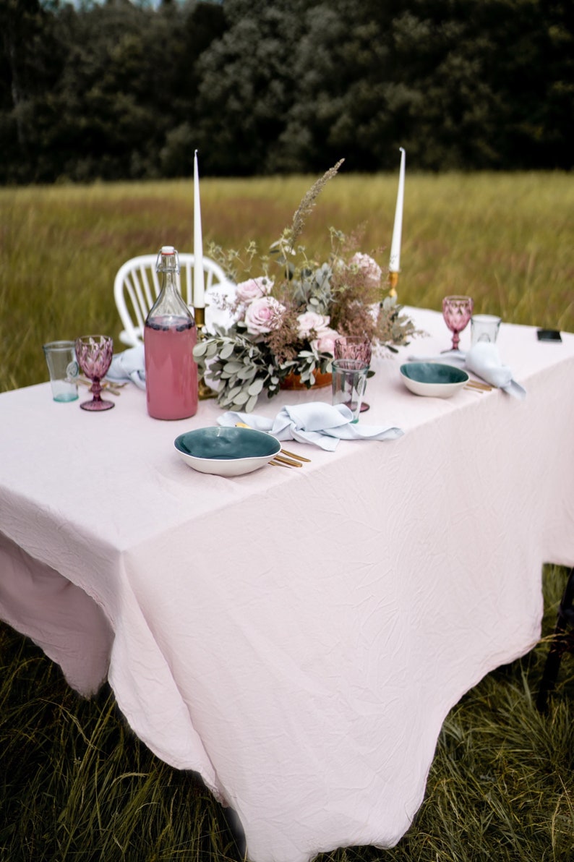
[request] Where along the depth axis is the white taper candle located at (196, 241), counting from the camera?
1: 207 centimeters
2: 140 centimeters
3: 305 centimeters
4: 450 centimeters
[reply] 1: 207 centimeters
[request] Is the gap between the camera and the crumpled napkin located at (312, 425) smaller than 92 centimeters?
1: Yes
2: No
[reply] 2: No
[request] How far is the glass bottle with pink drink from where the picture was taken?
1: 941 centimeters
2: 563 centimeters
3: 337 centimeters
4: 202 centimeters
[reply] 4: 202 centimeters
[request] Tell me how far it is between pixel (126, 376) and the white taper candle located at (196, 241).
1: 83 centimeters
2: 41 centimeters
[reply] 2: 41 centimeters
